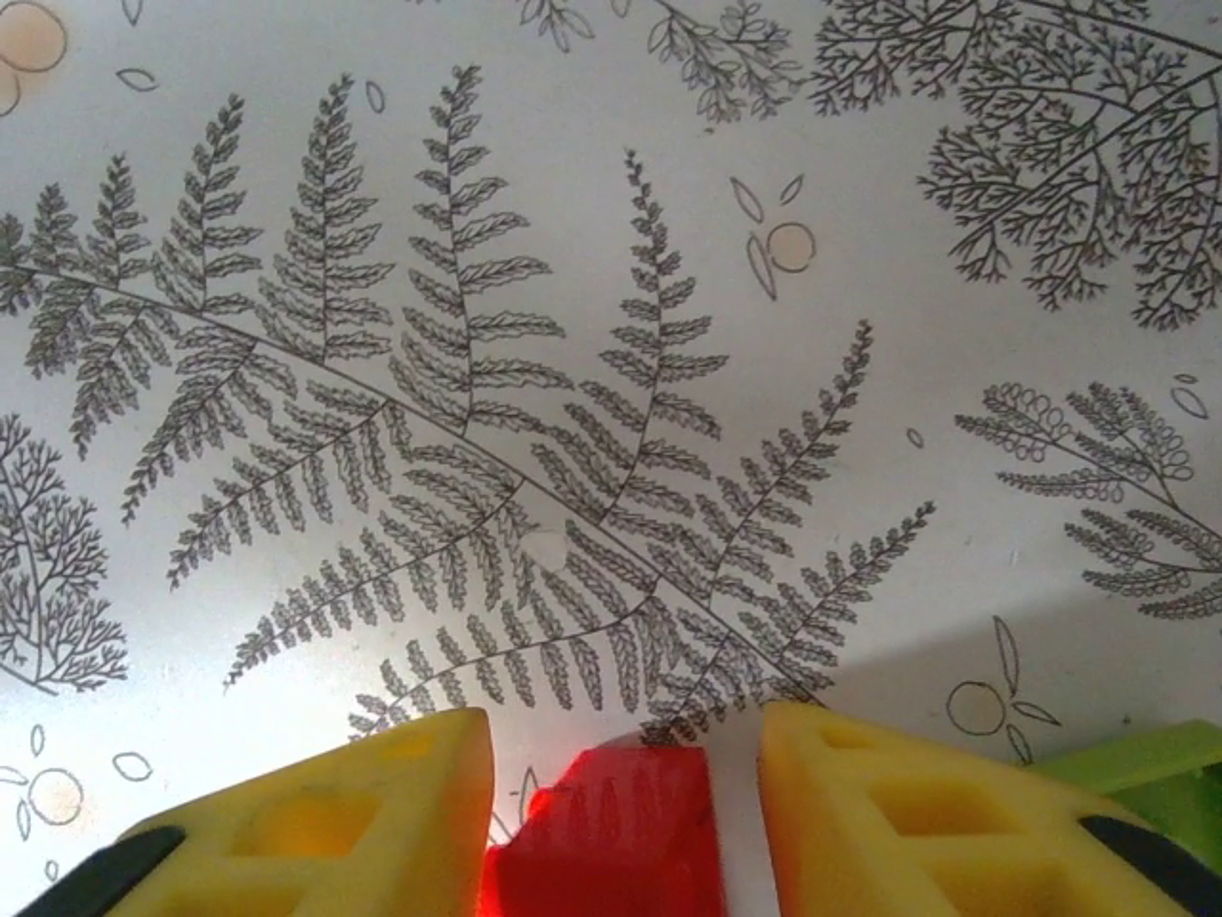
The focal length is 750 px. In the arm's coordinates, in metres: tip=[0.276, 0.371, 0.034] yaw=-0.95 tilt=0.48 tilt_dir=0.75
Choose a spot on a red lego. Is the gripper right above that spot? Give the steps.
Red lego: at (602, 841)
Going straight down, the gripper lands at: (633, 699)
Offset right in the picture ≈ -0.003 m
Offset up in the picture ≈ -0.009 m
Picture right, in the arm's axes = (cos(yaw), sin(yaw)) = (cos(-0.95), sin(-0.95)) = (0.582, -0.813)
Picture up, in the arm's axes = (-sin(yaw), cos(yaw)) = (0.813, 0.582)
Move = offset right * picture right + offset up * picture up = -0.003 * (0.582, -0.813) + (-0.009) * (0.813, 0.582) = (-0.009, -0.003) m
New position = tip + move = (0.276, 0.371) + (-0.009, -0.003) = (0.267, 0.368) m
Distance to move = sqrt((-0.009)^2 + (-0.003)^2) = 0.009 m
Lined up (within 0.02 m)? 0.009 < 0.02, so yes
